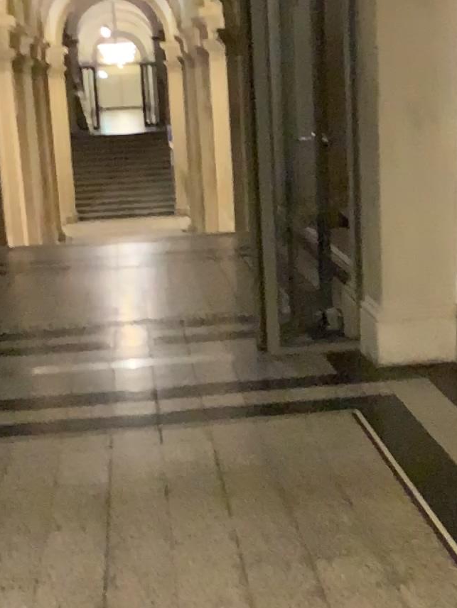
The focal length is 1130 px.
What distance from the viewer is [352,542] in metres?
3.43

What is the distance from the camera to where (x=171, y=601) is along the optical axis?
310 cm

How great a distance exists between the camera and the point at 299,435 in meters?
4.51

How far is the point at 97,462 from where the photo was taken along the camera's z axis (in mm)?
4319
